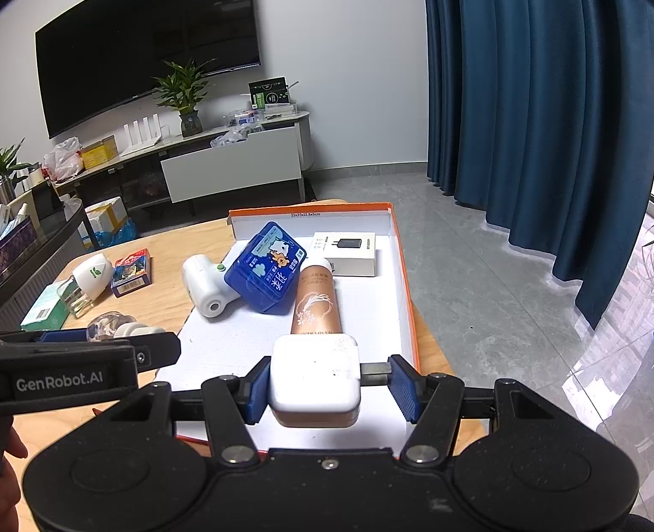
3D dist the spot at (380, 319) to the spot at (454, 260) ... 34 in
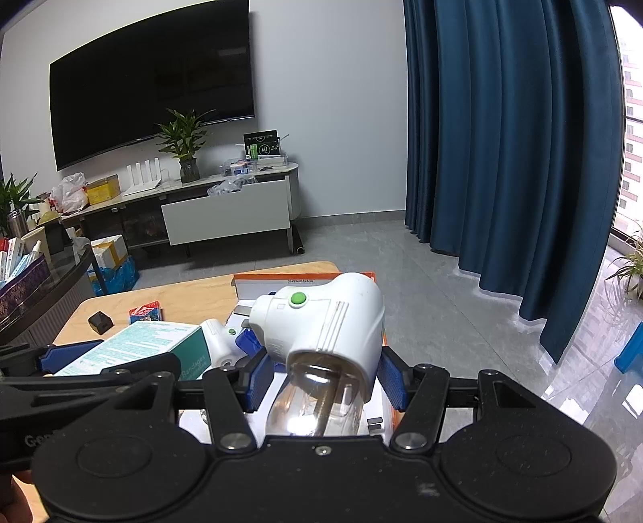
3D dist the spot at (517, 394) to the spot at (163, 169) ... 74 in
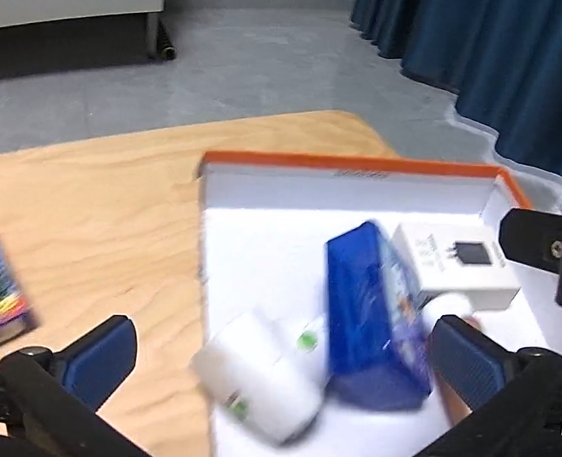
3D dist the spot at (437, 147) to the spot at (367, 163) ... 37 in
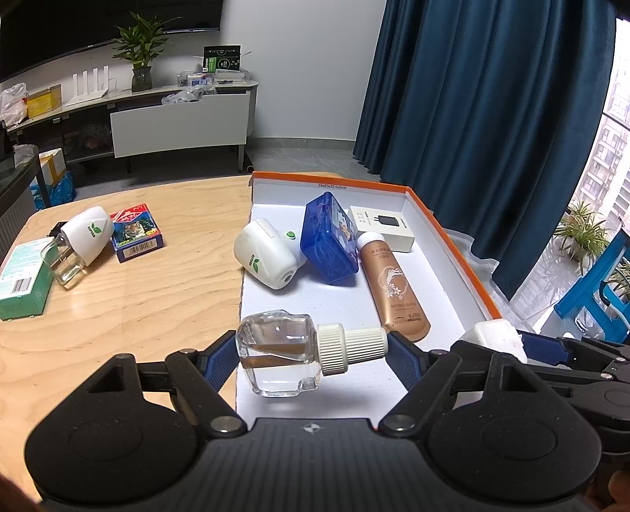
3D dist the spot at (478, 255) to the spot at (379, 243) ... 38 in
